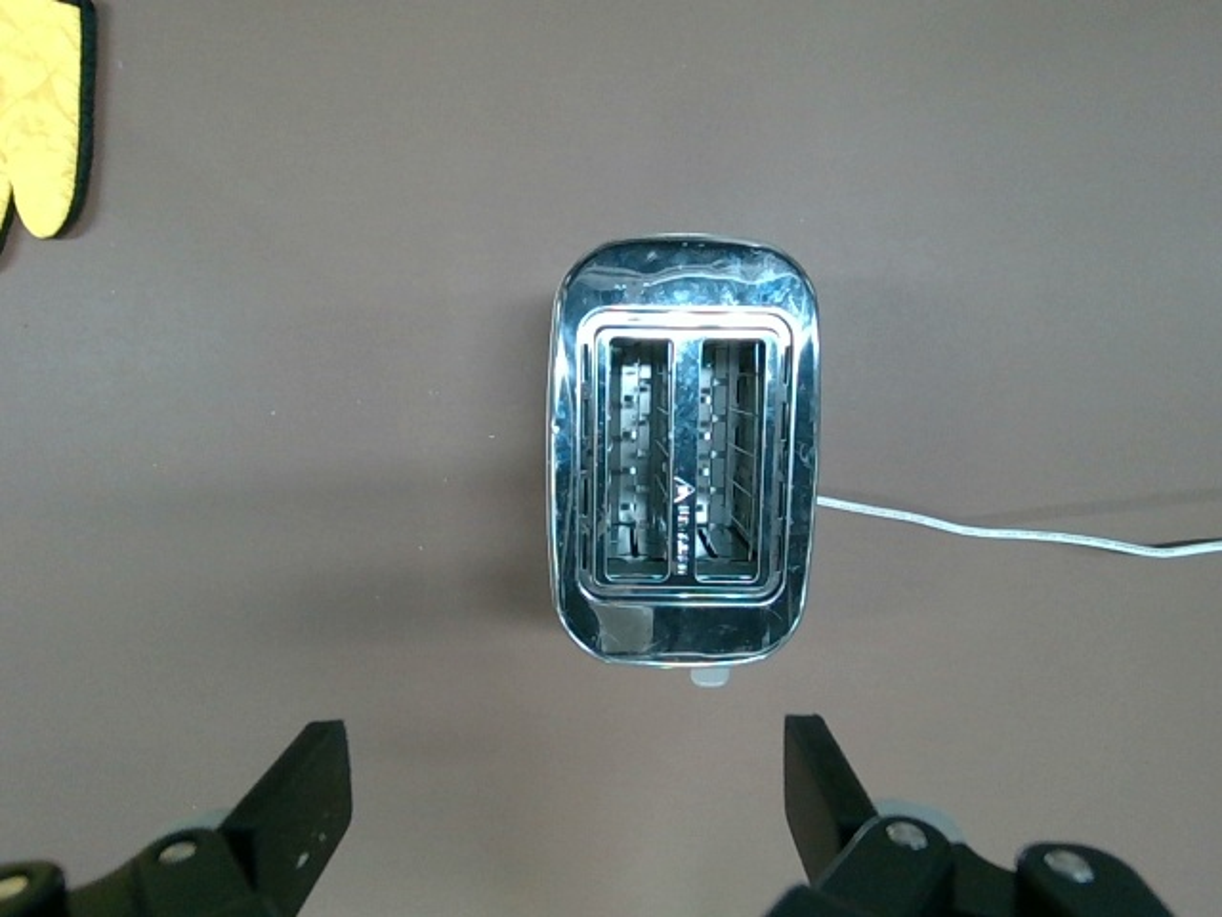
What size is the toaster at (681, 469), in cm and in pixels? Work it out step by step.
True size ≈ 24.6 cm
Endpoints: (675, 666), (689, 236)
Size in pixels = sqrt((689 - 675)^2 + (666 - 236)^2) = 430 px
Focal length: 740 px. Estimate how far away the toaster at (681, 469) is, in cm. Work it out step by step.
Depth = focal length * true size / size in pixels = 740 * 24.6 / 430 = 42.3 cm
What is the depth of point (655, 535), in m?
0.439
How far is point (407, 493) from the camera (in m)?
0.601
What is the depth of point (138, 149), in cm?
56.6
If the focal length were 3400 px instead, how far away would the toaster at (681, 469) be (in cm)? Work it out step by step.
Depth = focal length * true size / size in pixels = 3400 * 24.6 / 430 = 194.5 cm
